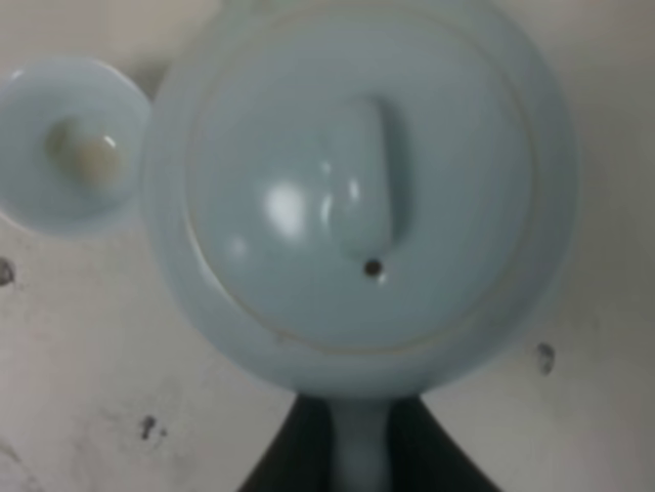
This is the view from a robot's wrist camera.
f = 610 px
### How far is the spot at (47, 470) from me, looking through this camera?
The camera is 237 mm from the spot at (47, 470).

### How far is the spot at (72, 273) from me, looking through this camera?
The camera is 236 mm from the spot at (72, 273).

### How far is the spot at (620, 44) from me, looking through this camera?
The camera is 267 mm from the spot at (620, 44).

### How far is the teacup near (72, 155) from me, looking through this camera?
The camera is 227 mm from the teacup near (72, 155).

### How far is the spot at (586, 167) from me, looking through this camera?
The camera is 264 mm from the spot at (586, 167).

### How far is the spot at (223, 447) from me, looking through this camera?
The camera is 245 mm from the spot at (223, 447).

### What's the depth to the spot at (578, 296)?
About 265 mm from the camera.

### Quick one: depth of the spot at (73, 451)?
Close to 238 mm.

